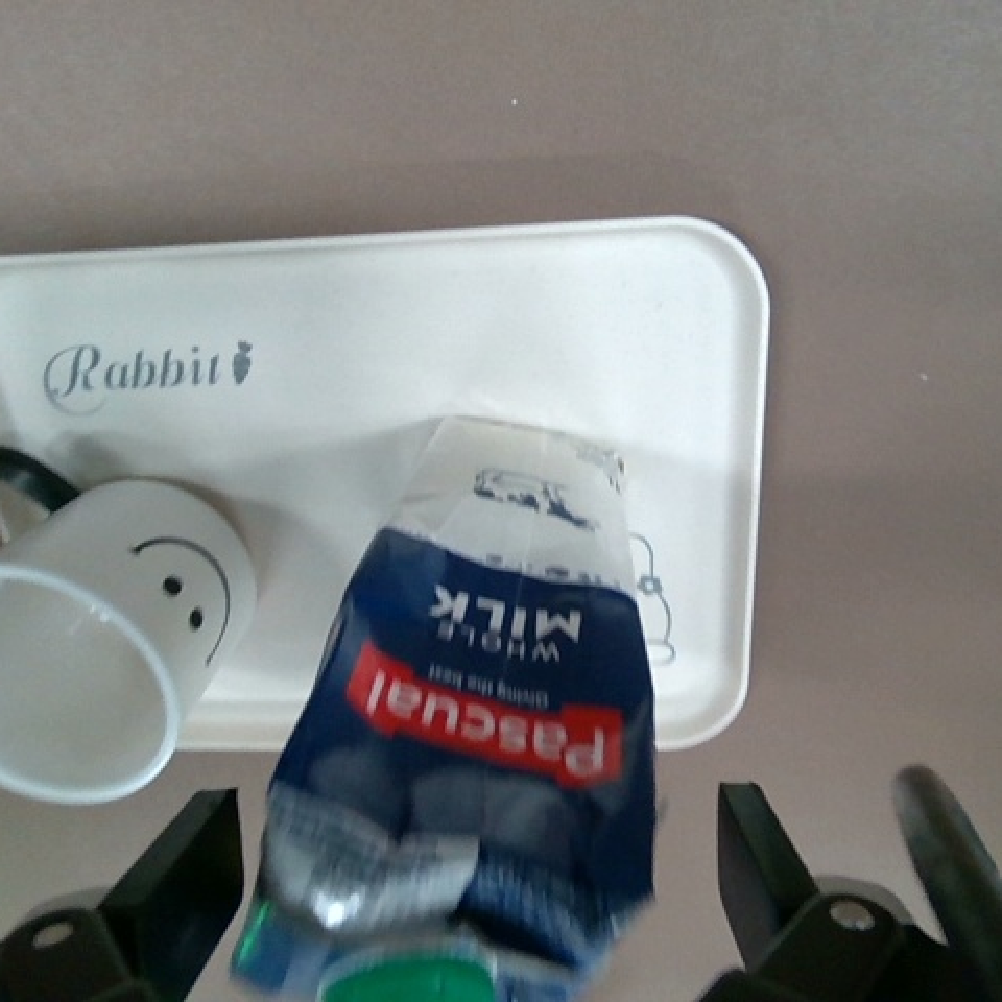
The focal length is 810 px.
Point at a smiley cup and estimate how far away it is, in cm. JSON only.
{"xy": [90, 637], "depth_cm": 31.4}
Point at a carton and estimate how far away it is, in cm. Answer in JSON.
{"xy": [487, 689], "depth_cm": 15.8}
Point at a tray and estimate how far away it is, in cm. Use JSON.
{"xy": [403, 314], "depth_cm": 29.2}
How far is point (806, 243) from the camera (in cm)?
27.8
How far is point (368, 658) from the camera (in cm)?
16.1
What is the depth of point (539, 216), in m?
0.28
